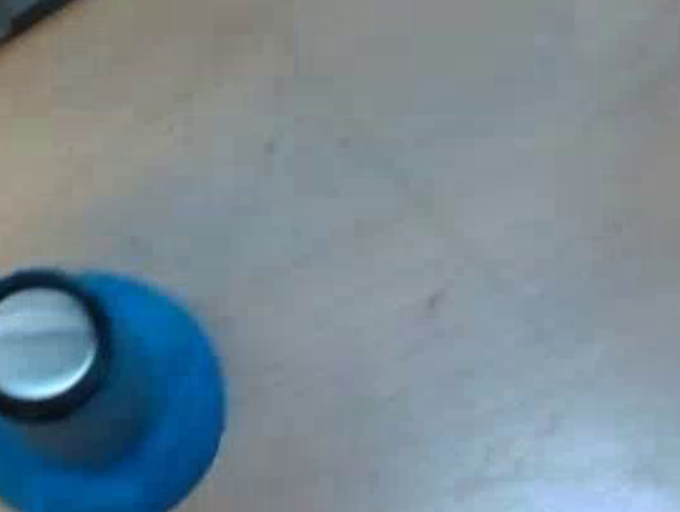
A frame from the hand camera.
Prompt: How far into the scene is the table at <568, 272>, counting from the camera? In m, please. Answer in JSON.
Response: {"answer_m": 0.31}

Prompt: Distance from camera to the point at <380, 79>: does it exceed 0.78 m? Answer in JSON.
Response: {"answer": false}

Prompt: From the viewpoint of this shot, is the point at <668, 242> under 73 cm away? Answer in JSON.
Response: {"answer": true}

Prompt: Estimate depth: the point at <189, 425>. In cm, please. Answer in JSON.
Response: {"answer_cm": 28}

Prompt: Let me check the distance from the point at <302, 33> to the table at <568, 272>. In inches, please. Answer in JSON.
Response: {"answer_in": 3}

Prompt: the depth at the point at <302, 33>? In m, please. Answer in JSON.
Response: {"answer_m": 0.32}

